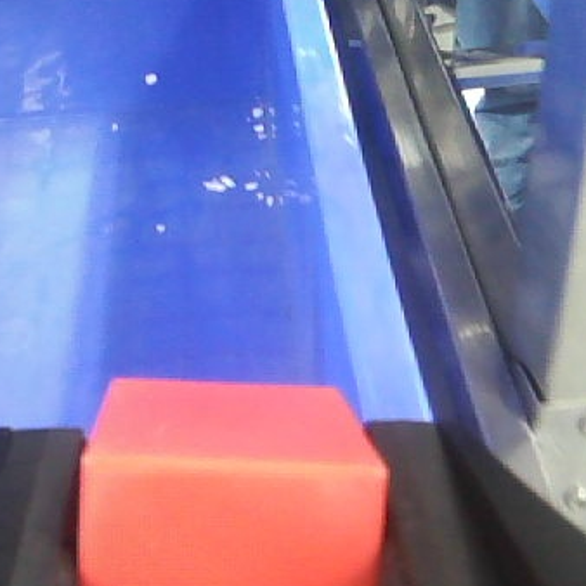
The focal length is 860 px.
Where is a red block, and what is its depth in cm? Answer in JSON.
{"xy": [233, 531], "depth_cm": 9.6}
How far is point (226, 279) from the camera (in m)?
0.49
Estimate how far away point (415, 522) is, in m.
0.10
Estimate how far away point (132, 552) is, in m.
0.10
